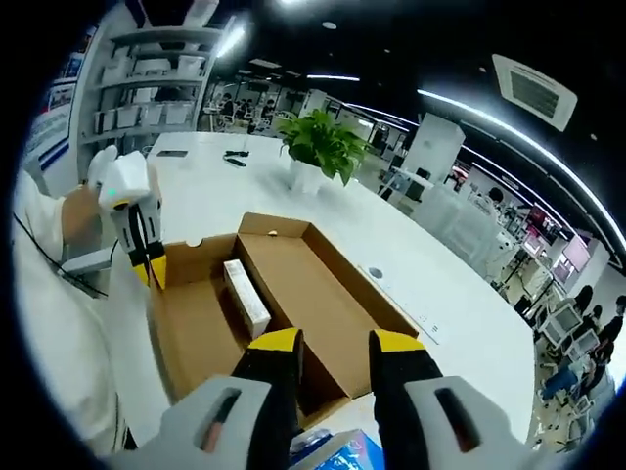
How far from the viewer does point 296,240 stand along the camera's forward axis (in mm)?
409

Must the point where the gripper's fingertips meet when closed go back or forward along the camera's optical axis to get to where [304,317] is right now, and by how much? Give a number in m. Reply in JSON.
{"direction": "forward", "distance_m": 0.118}

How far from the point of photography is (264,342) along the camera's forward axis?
0.287 ft

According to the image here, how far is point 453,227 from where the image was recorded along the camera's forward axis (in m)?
0.925

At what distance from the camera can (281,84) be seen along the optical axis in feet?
14.289

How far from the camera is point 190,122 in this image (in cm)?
150.2

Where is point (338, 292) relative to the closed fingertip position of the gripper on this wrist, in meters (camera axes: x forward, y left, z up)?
(0.207, -0.005, -0.033)

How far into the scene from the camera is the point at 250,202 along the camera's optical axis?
60.1 centimetres

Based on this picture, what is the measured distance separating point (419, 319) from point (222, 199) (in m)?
0.633

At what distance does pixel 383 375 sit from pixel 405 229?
869 millimetres

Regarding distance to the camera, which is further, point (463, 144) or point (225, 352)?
point (463, 144)

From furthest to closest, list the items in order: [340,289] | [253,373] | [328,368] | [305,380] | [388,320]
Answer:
[340,289]
[388,320]
[305,380]
[328,368]
[253,373]

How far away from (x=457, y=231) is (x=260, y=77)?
5.832m

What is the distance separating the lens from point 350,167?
72.9cm

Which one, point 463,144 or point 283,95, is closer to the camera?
point 463,144

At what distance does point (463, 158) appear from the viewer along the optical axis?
423.8 centimetres

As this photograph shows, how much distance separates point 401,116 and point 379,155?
1321 mm

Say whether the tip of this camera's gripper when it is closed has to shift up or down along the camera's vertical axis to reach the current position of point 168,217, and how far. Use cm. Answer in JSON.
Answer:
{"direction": "up", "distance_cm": 10.9}

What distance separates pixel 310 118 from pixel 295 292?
0.594 metres

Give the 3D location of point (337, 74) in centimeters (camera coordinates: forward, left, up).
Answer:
(381.3, -20.8, 396.4)

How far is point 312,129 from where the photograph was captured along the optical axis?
0.628 metres

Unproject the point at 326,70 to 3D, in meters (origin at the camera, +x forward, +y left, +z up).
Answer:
(3.719, 0.075, 4.061)

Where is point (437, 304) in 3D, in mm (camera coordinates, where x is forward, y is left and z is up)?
(498, -302, -181)

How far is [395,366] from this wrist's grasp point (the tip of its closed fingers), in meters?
0.060

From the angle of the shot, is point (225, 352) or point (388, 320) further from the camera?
point (388, 320)

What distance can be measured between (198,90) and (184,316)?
219.0 centimetres

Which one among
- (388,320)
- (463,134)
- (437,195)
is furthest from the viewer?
(463,134)
